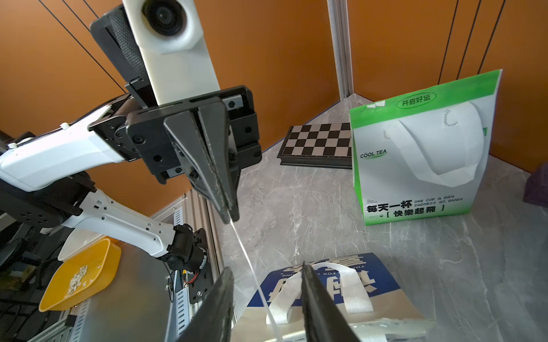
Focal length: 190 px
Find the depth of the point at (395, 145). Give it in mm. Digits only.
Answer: 338
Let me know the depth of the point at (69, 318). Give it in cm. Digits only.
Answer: 62.6
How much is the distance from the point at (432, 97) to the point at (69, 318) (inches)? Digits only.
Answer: 43.8
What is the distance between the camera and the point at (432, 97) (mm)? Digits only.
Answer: 296
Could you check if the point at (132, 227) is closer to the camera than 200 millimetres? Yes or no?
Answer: no
